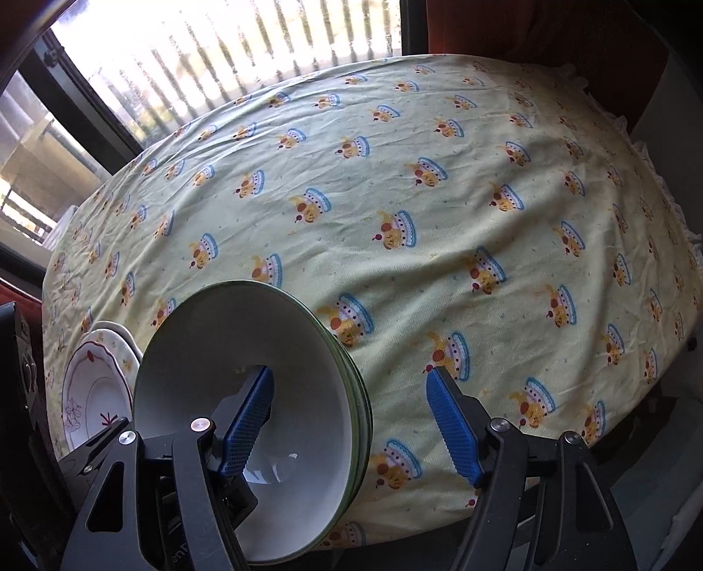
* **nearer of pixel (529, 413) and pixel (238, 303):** pixel (238, 303)
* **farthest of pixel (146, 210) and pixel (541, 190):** pixel (146, 210)
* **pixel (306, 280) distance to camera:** 21cm
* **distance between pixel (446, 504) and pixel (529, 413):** 9cm
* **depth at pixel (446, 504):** 15cm
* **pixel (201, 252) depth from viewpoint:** 24cm
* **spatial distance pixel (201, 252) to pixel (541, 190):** 35cm
